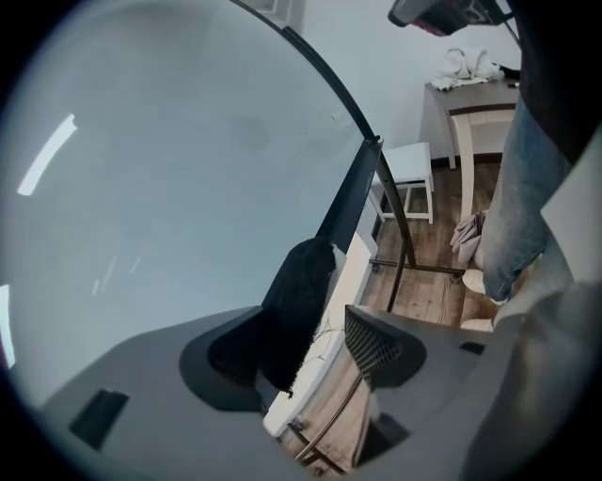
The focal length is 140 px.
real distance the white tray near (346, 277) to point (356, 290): 15.8 cm
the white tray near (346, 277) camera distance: 80.4 cm
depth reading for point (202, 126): 9.2 cm
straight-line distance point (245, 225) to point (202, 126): 10.3 cm
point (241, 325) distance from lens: 7.6 cm
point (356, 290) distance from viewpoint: 86.6 cm
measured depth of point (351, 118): 24.4 cm
